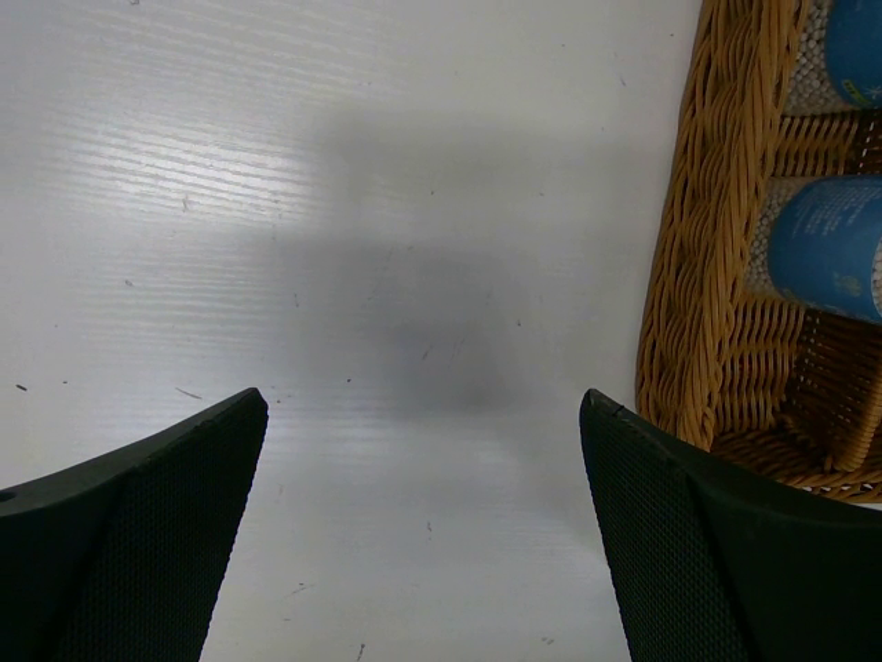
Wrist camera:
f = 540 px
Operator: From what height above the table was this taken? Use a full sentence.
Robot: The camera is 10.2 in above the table.
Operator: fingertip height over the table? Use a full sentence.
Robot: To bring its tips level with the table, the hand must descend 4.8 in.
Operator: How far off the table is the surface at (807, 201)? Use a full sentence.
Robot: Measured up from the table, the surface at (807, 201) is at 2.3 in.
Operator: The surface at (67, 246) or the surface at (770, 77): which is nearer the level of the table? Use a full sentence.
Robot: The one that's lower is the surface at (67, 246).
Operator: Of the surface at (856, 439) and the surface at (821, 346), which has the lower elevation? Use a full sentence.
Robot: The one that's lower is the surface at (821, 346).
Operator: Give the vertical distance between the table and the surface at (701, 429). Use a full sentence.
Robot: Relative to the table, the height of the surface at (701, 429) is 2.3 in.
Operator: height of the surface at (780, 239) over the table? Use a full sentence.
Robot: Relative to the table, the height of the surface at (780, 239) is 2.2 in.
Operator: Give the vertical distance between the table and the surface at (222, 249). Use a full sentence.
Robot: Relative to the table, the height of the surface at (222, 249) is 0.0 in.
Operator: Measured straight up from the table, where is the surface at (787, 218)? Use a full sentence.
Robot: Relative to the table, the height of the surface at (787, 218) is 2.1 in.
